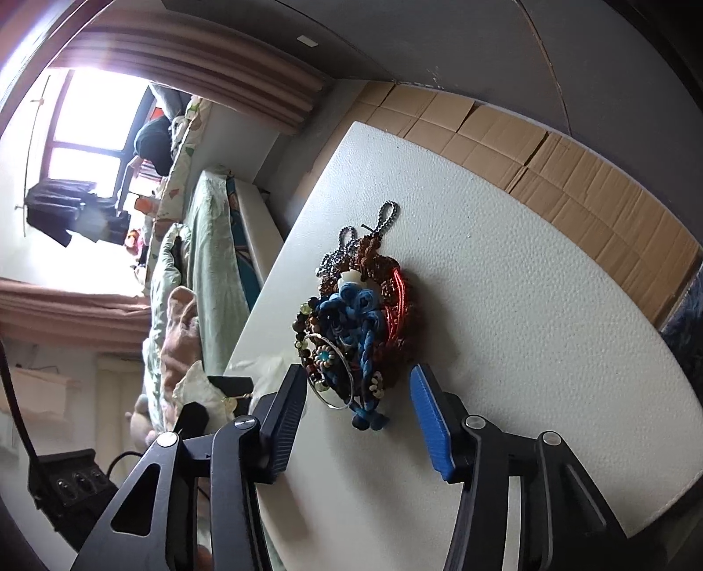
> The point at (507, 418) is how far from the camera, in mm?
105 millimeters
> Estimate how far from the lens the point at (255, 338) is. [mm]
321 millimeters
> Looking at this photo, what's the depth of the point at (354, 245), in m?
0.189 meters
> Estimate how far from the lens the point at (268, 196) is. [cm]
147.1 centimeters
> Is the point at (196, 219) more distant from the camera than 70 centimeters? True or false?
true
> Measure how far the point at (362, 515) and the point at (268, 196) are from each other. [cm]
162.0 centimeters
